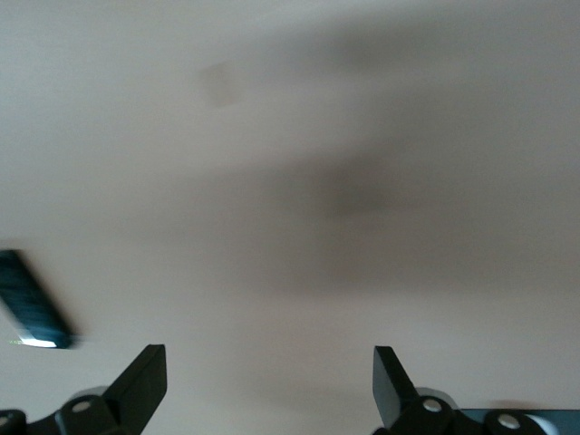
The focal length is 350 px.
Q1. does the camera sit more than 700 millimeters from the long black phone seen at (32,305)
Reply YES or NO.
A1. NO

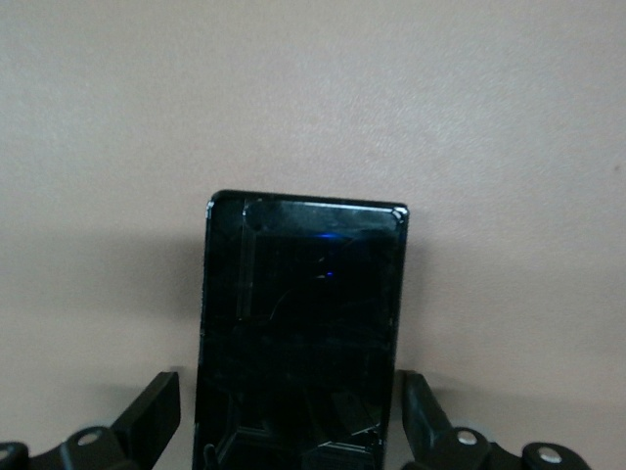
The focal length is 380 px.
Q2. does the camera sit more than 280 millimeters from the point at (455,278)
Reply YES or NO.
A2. NO

